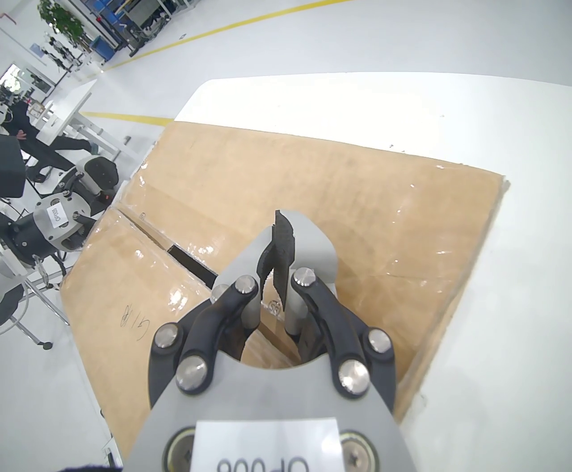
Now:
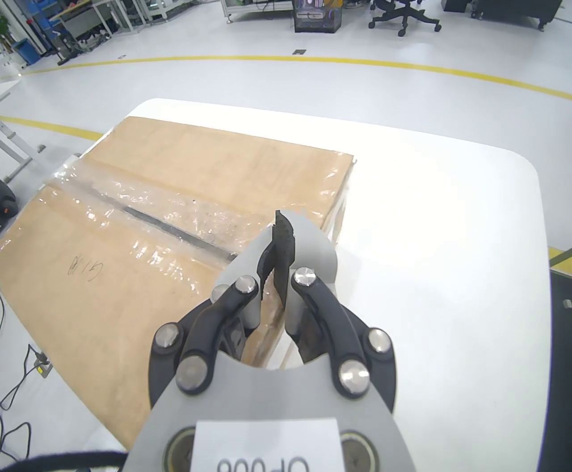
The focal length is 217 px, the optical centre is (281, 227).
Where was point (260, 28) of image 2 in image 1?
out of view
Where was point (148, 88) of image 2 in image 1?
[209, 65]
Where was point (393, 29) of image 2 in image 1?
out of view
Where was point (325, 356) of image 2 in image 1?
on the gripper
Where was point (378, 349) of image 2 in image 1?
on the gripper
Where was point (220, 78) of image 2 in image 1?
[278, 39]
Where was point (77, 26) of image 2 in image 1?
[139, 14]
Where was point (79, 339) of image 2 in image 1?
[132, 408]
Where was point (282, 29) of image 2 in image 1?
out of view
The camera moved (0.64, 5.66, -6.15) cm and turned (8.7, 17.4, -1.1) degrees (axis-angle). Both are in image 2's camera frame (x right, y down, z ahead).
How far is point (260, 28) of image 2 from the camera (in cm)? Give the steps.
In image 1: out of view, so can't triangulate
Estimated depth ≈ 247.0 cm
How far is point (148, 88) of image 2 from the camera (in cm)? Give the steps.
In image 1: (209, 65)
Lens distortion: too large to triangulate
Estimated depth ≈ 210.8 cm
